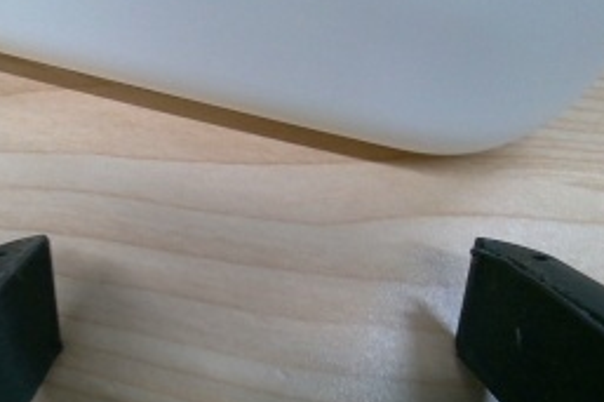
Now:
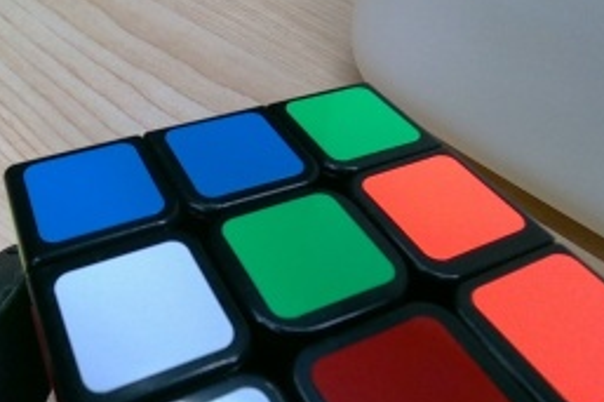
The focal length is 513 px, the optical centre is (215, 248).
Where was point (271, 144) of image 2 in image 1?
out of view
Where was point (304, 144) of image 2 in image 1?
out of view
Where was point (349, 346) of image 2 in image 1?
out of view
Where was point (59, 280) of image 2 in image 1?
out of view
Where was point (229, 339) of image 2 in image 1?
out of view
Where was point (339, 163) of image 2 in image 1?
out of view
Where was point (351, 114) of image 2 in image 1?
out of view
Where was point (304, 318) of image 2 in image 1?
out of view
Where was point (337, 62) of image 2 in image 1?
out of view
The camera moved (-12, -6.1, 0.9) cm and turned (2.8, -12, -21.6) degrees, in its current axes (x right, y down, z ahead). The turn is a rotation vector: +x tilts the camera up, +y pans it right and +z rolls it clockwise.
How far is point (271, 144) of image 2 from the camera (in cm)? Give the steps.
In image 1: out of view, so can't triangulate
Depth by eye ~ 9.0 cm
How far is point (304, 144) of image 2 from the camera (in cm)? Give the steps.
In image 1: out of view, so can't triangulate
Depth by eye ~ 9.0 cm
